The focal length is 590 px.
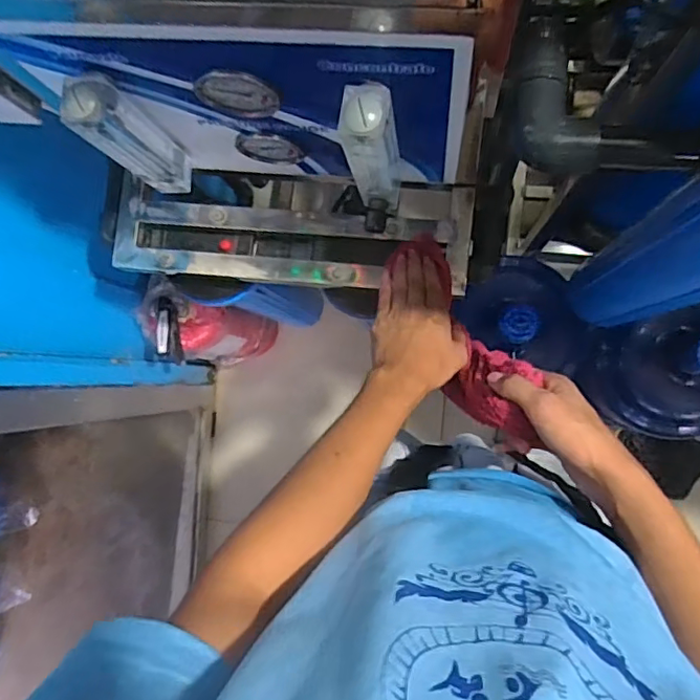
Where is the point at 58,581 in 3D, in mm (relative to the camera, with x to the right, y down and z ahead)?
(-717, 568, 1440)

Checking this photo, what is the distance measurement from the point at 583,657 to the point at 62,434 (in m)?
1.473

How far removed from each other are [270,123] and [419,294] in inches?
8.49

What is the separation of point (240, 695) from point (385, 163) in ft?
1.229

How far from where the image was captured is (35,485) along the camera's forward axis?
1.472 meters

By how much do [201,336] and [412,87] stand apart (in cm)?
61.4

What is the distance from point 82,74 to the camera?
45.5cm

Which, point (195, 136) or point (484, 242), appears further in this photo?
point (484, 242)

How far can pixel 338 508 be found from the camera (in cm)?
40.9

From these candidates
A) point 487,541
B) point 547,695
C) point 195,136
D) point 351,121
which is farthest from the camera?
point 195,136

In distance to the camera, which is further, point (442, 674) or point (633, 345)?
point (633, 345)

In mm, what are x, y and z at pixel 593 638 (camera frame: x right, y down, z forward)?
(131, 155, 315)

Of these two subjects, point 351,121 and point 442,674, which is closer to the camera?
point 442,674

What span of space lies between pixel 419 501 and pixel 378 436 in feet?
0.231

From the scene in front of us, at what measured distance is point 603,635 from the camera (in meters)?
0.322

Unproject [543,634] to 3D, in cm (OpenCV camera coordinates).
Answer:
(9.7, 14.3, 29.4)

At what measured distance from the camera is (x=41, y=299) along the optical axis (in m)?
0.785

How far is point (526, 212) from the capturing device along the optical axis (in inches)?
49.41

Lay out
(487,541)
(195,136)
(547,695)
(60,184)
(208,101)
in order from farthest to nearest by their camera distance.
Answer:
(60,184)
(195,136)
(208,101)
(487,541)
(547,695)

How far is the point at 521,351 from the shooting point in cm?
99.1

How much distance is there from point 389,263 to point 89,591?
1.250 m

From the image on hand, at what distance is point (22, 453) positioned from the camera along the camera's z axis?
4.754 feet

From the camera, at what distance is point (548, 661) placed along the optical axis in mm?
279
